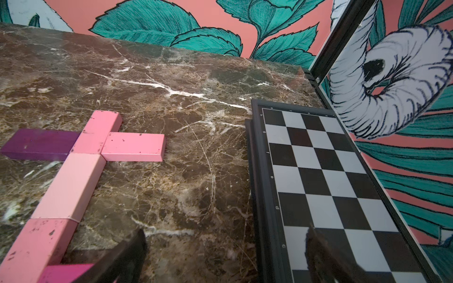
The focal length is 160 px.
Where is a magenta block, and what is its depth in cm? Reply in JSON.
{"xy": [43, 147], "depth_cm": 16.1}
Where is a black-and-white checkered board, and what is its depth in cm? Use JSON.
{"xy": [328, 195], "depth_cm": 15.5}
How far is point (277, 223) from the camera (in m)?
0.13
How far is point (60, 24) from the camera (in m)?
0.34
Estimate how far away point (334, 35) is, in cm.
36.1
